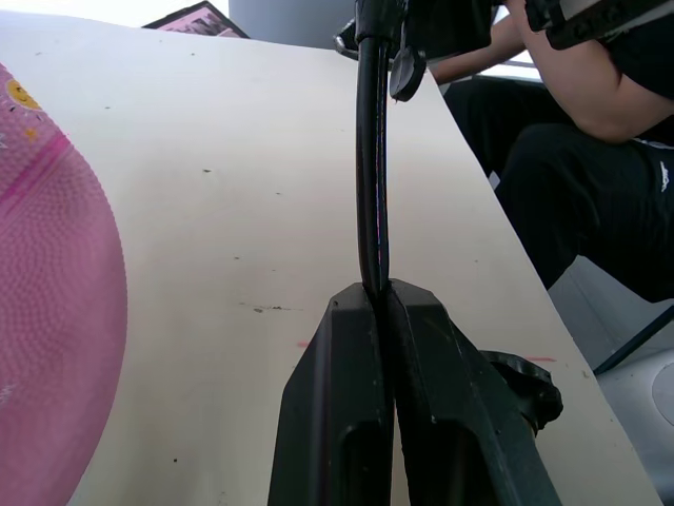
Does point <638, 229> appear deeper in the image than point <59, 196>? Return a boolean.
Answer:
true
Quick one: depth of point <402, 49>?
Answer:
~104 mm
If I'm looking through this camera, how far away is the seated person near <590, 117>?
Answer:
~629 mm
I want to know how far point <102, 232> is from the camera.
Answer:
~135 mm
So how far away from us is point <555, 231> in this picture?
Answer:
~633 mm
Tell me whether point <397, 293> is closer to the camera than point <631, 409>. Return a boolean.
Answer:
true
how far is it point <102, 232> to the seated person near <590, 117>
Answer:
~712 mm
